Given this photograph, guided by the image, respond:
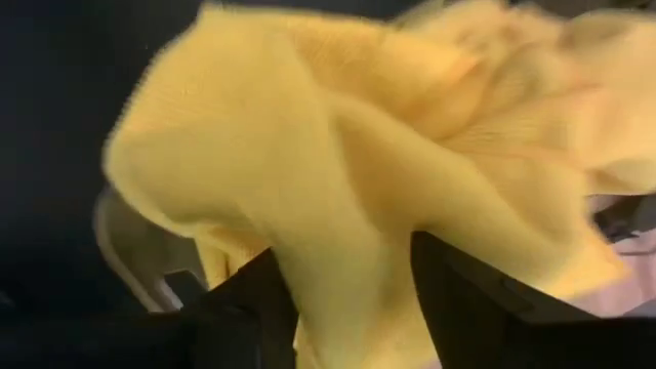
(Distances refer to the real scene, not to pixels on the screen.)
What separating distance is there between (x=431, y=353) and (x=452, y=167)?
0.214 feet

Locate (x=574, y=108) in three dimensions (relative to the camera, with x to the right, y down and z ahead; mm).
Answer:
(101, -32, 136)

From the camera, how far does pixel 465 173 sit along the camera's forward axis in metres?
0.107

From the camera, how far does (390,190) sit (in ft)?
0.361

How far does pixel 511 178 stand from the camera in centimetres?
12.3

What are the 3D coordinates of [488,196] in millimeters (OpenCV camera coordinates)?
(51, 3, 106)

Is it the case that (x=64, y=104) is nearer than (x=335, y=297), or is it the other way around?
(x=335, y=297)

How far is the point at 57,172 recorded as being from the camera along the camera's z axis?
203mm

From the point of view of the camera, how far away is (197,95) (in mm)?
106

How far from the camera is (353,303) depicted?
0.331 feet

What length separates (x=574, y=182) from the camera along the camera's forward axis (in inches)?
4.73

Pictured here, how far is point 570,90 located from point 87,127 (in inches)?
10.11

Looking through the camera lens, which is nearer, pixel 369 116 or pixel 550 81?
pixel 369 116

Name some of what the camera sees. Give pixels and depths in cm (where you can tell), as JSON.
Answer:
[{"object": "clear basket", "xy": [121, 246]}, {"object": "top yellow towel", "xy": [349, 277], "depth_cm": 9.9}]

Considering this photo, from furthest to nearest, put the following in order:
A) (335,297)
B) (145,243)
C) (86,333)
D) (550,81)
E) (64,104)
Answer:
(145,243)
(64,104)
(550,81)
(335,297)
(86,333)

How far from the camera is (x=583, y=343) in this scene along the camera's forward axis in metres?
0.044

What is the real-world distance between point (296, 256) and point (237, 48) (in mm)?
72

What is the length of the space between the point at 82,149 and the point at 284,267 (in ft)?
0.633
